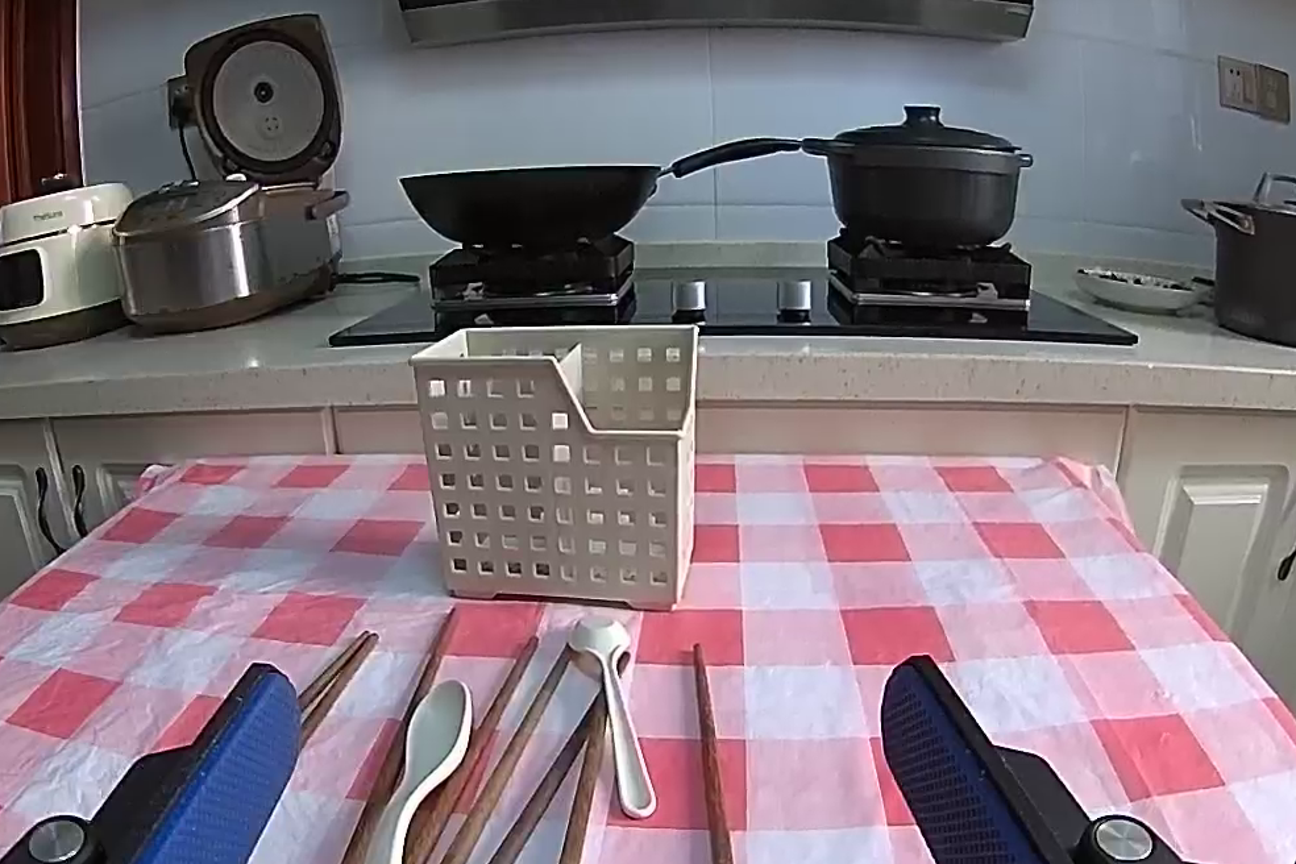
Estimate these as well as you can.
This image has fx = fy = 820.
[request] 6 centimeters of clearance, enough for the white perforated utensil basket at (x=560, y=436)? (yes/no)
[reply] no
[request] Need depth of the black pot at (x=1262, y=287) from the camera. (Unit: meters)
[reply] Its depth is about 0.67 meters.
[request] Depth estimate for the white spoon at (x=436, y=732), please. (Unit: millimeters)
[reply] 340 millimeters.
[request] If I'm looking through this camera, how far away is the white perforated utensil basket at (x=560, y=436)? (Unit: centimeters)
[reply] The depth is 43 centimeters.
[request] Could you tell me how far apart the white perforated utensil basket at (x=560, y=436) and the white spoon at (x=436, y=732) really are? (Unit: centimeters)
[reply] The distance is about 17 centimeters.
